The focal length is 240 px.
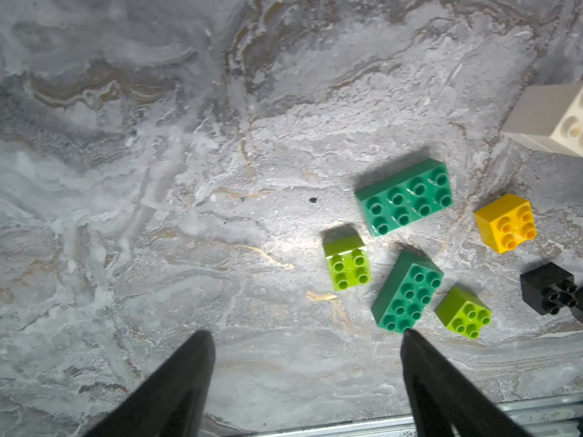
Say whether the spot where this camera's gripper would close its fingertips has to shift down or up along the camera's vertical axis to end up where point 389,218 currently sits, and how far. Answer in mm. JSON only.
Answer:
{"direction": "up", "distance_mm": 47}

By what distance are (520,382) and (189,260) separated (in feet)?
1.228

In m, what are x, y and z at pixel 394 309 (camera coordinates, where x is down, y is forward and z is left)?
(0.069, 0.198, -0.084)

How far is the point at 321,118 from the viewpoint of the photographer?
163 millimetres

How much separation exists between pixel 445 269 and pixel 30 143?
31.9cm

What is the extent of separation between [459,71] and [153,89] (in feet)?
0.647

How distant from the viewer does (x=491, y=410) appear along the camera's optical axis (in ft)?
0.191

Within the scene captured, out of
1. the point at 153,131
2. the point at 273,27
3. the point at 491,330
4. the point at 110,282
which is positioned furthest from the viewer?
the point at 491,330

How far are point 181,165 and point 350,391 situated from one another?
0.263m

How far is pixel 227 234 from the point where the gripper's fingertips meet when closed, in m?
0.117

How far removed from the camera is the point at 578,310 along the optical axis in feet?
0.716

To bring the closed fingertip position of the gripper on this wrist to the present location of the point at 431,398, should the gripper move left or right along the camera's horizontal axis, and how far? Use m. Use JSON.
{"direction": "right", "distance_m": 0.039}

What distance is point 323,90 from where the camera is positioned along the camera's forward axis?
157 mm

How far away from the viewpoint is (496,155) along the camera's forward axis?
174 mm

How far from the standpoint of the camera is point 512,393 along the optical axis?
0.274 m

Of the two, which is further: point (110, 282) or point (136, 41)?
point (110, 282)

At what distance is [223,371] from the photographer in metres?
0.247

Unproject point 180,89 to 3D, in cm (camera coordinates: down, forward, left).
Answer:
(-7.6, 15.7, 6.8)

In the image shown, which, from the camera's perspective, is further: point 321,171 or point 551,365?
point 551,365

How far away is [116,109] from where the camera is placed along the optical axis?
16.1 cm

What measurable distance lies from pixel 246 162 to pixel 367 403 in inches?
10.70

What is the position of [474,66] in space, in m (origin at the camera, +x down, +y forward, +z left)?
(-0.095, 0.152, -0.122)

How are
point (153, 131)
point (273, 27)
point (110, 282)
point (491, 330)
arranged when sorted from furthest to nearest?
point (491, 330) → point (110, 282) → point (153, 131) → point (273, 27)

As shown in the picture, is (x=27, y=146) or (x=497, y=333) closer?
(x=27, y=146)

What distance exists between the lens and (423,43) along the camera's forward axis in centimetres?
14.7

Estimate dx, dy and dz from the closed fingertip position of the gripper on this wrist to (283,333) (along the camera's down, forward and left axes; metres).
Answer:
(0.051, 0.134, 0.013)

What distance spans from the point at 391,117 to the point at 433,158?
0.042 meters
